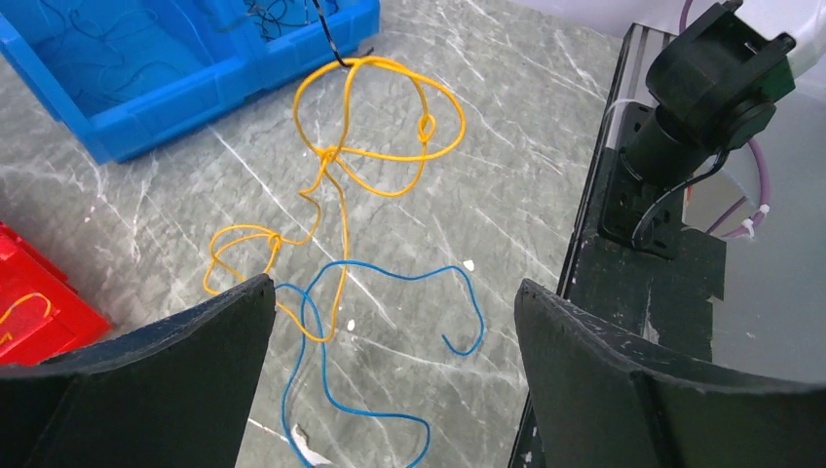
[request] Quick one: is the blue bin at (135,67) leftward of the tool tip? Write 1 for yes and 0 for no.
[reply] 1
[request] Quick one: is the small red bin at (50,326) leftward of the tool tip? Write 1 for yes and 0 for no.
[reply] 1
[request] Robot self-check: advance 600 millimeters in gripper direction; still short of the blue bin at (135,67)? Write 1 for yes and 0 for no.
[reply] 0
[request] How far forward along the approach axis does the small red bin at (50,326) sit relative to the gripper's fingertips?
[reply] 1.1 inches
